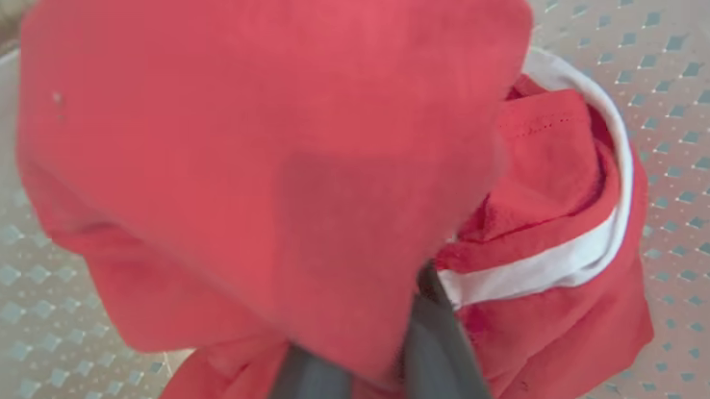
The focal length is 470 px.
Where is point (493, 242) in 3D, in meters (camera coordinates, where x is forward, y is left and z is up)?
(0.166, -0.050, -0.016)

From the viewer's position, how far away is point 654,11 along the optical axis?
173mm

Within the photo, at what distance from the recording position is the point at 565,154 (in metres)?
0.175

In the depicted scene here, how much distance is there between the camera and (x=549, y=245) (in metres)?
0.163

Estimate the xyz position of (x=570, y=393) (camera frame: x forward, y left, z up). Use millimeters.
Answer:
(197, -95, -86)

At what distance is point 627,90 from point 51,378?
258mm

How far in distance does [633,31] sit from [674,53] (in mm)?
19

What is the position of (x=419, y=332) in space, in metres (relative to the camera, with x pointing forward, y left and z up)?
(0.072, -0.010, -0.021)

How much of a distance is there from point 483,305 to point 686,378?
11.3 centimetres

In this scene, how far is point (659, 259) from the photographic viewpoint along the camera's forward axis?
0.726ft

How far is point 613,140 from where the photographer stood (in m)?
0.182

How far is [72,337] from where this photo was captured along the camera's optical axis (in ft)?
0.592

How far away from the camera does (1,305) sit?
0.504 feet

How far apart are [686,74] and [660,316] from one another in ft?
0.390

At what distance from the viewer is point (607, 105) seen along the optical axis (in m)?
0.186

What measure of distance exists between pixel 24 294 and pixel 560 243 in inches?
7.33

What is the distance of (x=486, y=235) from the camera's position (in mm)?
165
